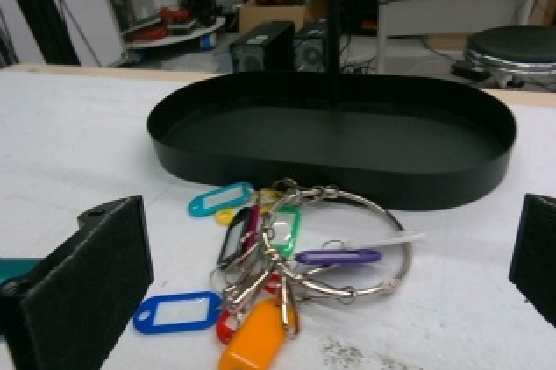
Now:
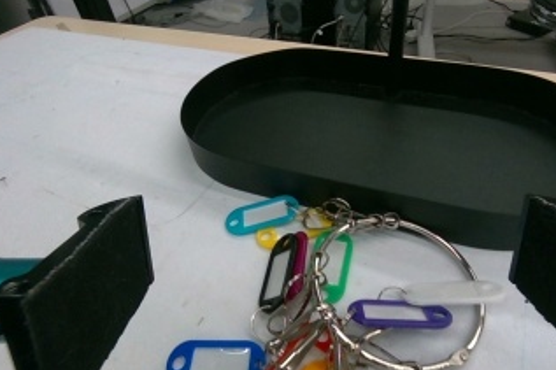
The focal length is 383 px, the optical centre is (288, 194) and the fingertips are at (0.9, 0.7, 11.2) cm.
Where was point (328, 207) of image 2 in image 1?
[279, 187]
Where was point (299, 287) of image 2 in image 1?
[251, 244]
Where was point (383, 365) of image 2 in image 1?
[323, 293]
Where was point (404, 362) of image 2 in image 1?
[341, 289]
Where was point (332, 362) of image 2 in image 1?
[279, 296]
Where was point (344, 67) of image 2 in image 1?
[292, 86]
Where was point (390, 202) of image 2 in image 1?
[331, 177]
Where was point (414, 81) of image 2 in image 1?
[353, 94]
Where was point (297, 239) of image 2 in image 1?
[250, 211]
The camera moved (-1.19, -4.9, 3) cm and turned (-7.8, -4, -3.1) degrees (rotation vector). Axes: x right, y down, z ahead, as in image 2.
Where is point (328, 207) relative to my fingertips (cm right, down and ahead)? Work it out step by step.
Same point in image 1: (279, 187)
Lens distortion: small
Without the rotation = (279, 187) rotated by (7.8, 4, 3.1) degrees = (308, 135)
Shift in y = 135 − 207 = -72 px
Pixels from centre = 135 − 194 = -59 px
Depth = (focal length × move down − pixels from centre × move ahead) ÷ shift = (383 × (-4.9) − (-59) × 3) ÷ (-72) = (-1876.7 − (-177)) ÷ (-72) = -1699.7 ÷ (-72) = 23.6 cm
Right of the camera = (x − centre x) × depth ÷ focal length = (328 − 288) × 23.6 ÷ 383 = 2.5 cm
Down from the camera = (y − centre y) × depth ÷ focal length = (207 − 194) × 23.6 ÷ 383 = 0.8 cm
From the fingertips = (right, down, depth) − fingertips = (2.5, 0.8, 23.6) − (0.9, 0.7, 11.2) = (1.6, 0.1, 12.4) cm
Between the fingers? no
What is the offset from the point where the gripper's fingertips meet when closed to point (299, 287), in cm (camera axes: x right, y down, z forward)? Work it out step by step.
Same point in image 1: (251, 244)
Lens distortion: small
Without the rotation = (251, 244) rotated by (7.8, 4, 3.1) degrees = (277, 190)
Shift in y = 190 − 287 = -97 px
Pixels from centre = 190 − 194 = -4 px
Depth = (focal length × move down − pixels from centre × move ahead) ÷ shift = (383 × (-4.9) − (-4) × 3) ÷ (-97) = (-1876.7 − (-12)) ÷ (-97) = -1864.7 ÷ (-97) = 19.2 cm
Right of the camera = (x − centre x) × depth ÷ focal length = (299 − 288) × 19.2 ÷ 383 = 0.6 cm
Down from the camera = (y − centre y) × depth ÷ focal length = (287 − 194) × 19.2 ÷ 383 = 4.7 cm
From the fingertips = (right, down, depth) − fingertips = (0.6, 4.7, 19.2) − (0.9, 0.7, 11.2) = (-0.3, 4.0, 8.0) cm
Between the fingers? no
